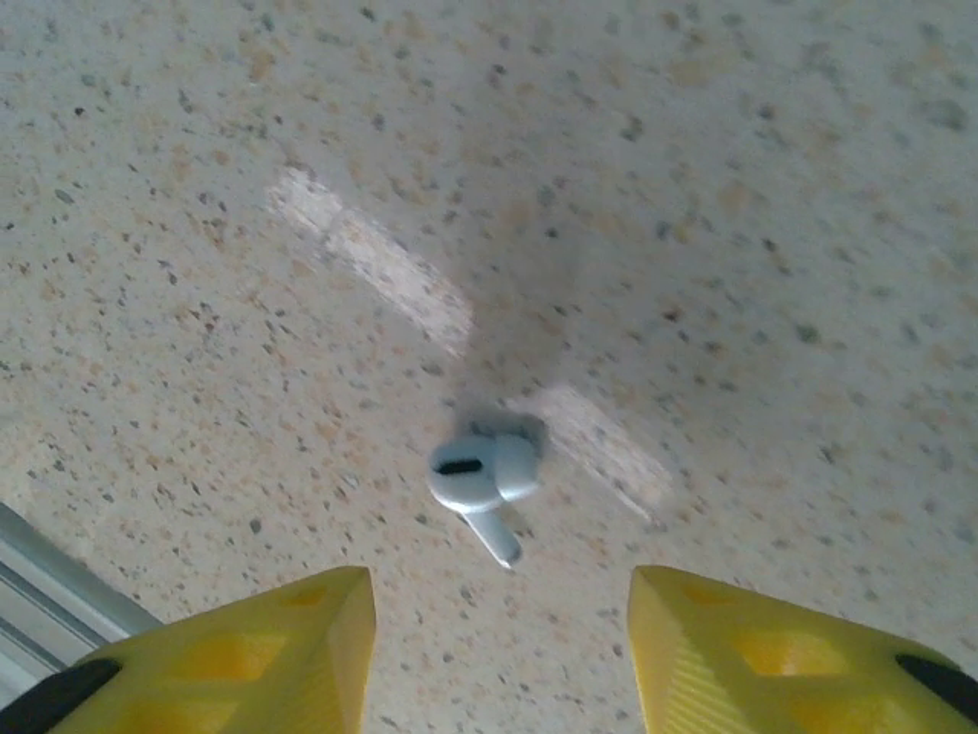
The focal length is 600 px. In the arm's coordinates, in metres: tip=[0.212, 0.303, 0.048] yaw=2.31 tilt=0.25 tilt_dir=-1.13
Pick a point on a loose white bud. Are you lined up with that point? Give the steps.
Loose white bud: at (488, 476)
Where the gripper would land: (536, 487)
Gap right in the image ≈ -0.009 m
Gap up in the image ≈ 0.004 m
Image right, in the arm's axes = (cos(yaw), sin(yaw)) = (cos(2.31), sin(2.31)) = (-0.674, 0.739)
Image up, in the arm's axes = (-sin(yaw), cos(yaw)) = (-0.739, -0.674)
Move = gap right × image right + gap up × image up = -0.009 × (-0.674, 0.739) + 0.004 × (-0.739, -0.674) = (0.003, -0.009) m
Target = tip + move = (0.212, 0.303) + (0.003, -0.009) = (0.215, 0.294) m
Length of the move = √(0.003² + (-0.009)²) = 0.009 m
Lined up (within 0.02 m)? 0.009 < 0.02, so yes
